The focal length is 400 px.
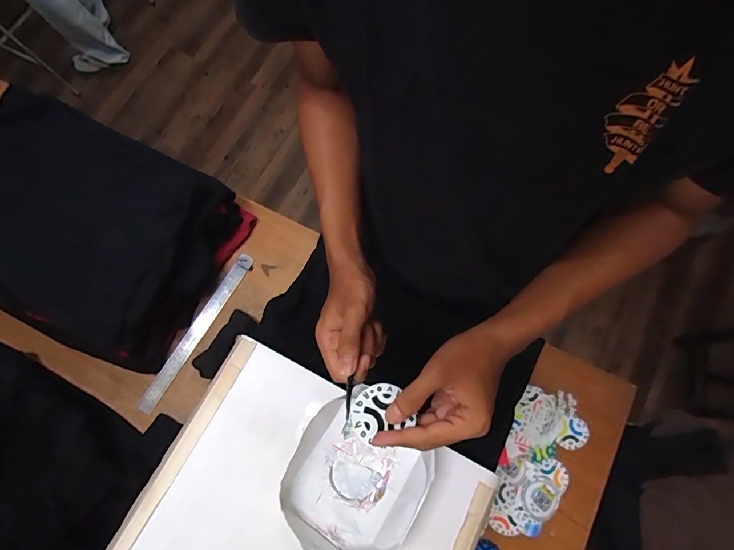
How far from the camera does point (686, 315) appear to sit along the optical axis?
4.943ft

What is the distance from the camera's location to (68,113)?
32.54 inches

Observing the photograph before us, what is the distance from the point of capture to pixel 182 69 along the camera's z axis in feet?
6.140

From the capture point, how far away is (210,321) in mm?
737

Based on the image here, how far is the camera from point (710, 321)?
4.778 feet

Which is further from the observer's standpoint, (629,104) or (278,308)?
(278,308)

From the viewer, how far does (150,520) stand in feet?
1.644

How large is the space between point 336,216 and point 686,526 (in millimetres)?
970

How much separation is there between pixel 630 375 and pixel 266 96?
6.259ft

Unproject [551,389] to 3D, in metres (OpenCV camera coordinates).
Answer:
(0.319, 0.199, 0.693)

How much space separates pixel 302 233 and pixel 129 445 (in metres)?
0.471

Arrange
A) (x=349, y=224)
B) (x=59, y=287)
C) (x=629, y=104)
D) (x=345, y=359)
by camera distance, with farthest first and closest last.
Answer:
(x=59, y=287)
(x=349, y=224)
(x=345, y=359)
(x=629, y=104)

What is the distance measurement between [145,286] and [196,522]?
1.139ft

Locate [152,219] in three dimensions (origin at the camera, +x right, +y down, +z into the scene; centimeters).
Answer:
(-36.7, -9.4, 68.2)

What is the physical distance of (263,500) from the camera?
510 millimetres

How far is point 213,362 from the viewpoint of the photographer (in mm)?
705

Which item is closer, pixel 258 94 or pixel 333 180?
pixel 333 180

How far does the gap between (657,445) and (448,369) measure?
31.05 inches

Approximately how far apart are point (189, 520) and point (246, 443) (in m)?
0.110

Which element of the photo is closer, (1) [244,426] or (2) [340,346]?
(2) [340,346]

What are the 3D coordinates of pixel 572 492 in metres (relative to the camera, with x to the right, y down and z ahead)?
(0.334, 0.354, 0.651)

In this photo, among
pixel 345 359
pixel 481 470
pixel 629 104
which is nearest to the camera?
pixel 629 104

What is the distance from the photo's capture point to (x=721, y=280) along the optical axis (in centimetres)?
151.0
